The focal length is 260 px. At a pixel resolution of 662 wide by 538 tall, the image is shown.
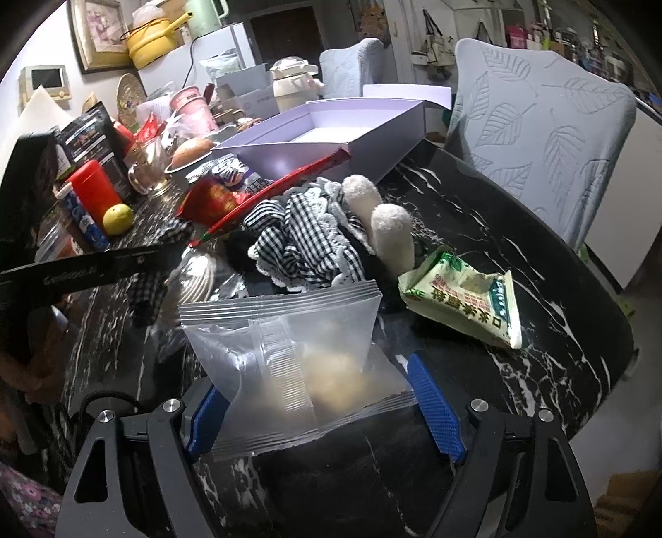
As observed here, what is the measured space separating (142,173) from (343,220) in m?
0.47

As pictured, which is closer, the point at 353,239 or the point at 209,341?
the point at 209,341

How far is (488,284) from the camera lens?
4.96 inches

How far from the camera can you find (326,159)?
0.476 ft

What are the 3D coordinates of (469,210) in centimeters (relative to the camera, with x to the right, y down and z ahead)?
(12.5, -6.3, 19.1)

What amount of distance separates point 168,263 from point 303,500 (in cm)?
17.1

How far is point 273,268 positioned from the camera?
0.16 m

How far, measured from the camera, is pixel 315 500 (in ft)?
0.28

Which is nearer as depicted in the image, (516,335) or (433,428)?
(433,428)

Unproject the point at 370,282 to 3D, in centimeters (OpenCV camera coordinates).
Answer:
(2.1, 0.0, 11.9)

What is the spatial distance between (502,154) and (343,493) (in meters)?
0.56

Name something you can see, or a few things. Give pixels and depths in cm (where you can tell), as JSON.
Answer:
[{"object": "gingham plush", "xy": [323, 232], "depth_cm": 13.1}, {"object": "box", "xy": [352, 137]}, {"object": "clear pouch", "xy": [290, 352]}]

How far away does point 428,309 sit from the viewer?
0.12m

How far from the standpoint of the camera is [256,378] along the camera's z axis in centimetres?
8.5

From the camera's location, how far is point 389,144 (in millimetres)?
235

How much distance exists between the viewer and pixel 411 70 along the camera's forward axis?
54.09 inches

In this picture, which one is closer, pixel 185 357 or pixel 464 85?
pixel 185 357

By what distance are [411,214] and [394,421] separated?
16.1 cm
